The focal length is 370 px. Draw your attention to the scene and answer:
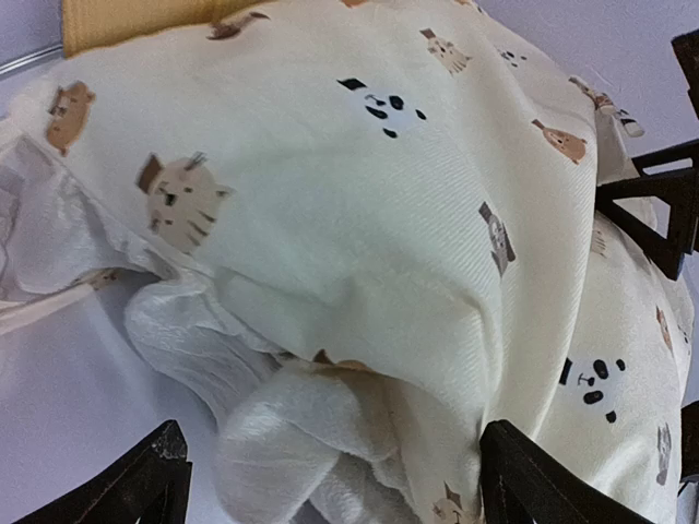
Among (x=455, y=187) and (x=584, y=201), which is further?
(x=584, y=201)

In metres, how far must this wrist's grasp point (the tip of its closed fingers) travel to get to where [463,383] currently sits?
0.040

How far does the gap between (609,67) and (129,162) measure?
1.560 feet

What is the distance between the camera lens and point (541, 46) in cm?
35.7

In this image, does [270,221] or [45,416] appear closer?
[270,221]

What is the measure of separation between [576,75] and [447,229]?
416 mm

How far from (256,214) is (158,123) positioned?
0.154ft

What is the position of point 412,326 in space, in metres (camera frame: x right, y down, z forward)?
(0.017, 0.017, 0.086)

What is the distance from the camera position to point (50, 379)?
166 millimetres

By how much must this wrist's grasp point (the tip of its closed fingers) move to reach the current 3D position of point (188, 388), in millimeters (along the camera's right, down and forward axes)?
(-90, 27, 109)

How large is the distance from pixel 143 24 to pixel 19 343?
0.201m

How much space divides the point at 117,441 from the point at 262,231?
0.173m

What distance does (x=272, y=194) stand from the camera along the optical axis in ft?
0.322

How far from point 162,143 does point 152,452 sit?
0.287 ft

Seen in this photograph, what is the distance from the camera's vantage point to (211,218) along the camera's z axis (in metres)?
0.100

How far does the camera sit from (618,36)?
0.940ft

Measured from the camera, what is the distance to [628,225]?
179 millimetres

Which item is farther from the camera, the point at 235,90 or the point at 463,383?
the point at 235,90

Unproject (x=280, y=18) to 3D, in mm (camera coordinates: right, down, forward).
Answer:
(-26, -105, 139)

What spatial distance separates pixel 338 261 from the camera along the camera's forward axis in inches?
3.74

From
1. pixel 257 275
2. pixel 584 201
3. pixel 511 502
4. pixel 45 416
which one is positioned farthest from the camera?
pixel 45 416

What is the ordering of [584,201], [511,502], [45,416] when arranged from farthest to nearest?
[45,416]
[584,201]
[511,502]

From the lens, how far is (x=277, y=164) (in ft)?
0.328

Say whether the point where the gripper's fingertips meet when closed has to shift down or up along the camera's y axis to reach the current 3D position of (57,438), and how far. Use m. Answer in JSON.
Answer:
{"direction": "down", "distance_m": 0.053}

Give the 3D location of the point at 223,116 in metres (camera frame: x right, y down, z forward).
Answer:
(-0.035, -0.042, 0.104)

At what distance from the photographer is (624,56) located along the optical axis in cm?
29.4

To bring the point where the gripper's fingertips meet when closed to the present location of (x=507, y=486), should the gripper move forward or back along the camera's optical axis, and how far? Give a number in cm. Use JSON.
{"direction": "back", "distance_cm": 2.1}
